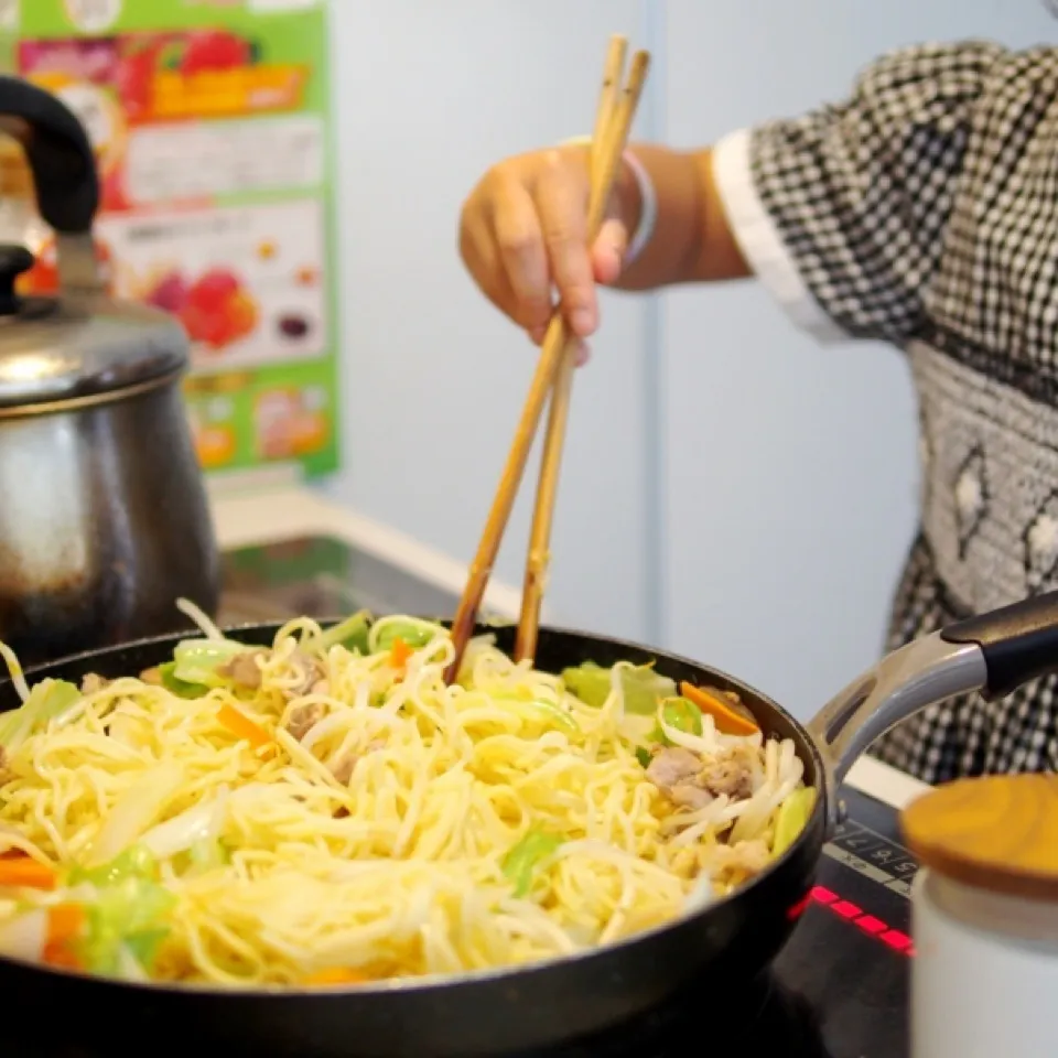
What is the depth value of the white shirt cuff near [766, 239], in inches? 46.5 in
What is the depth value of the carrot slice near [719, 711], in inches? 34.0 in
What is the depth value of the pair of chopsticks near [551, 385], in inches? 37.4 in
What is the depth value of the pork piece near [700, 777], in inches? 32.5 in
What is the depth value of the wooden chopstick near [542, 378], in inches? 36.5 in
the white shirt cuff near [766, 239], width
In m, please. 0.020 m
